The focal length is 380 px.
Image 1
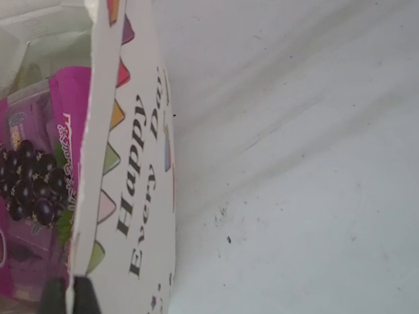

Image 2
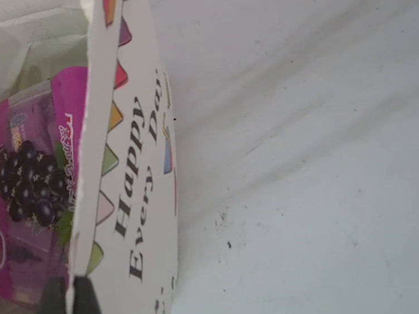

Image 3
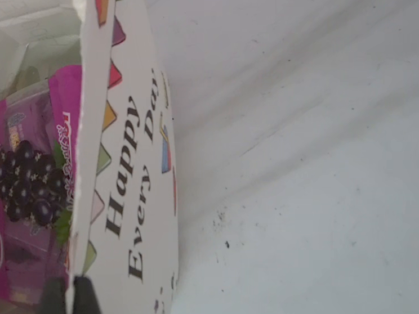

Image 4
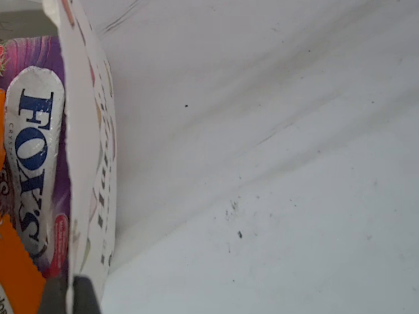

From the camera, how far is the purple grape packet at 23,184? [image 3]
approximately 9.9 inches
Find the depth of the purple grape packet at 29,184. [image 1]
approximately 9.3 inches
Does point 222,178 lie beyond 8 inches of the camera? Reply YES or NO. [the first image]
YES
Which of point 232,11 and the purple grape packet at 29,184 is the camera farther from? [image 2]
point 232,11
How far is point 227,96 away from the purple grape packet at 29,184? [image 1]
approximately 7.2 inches
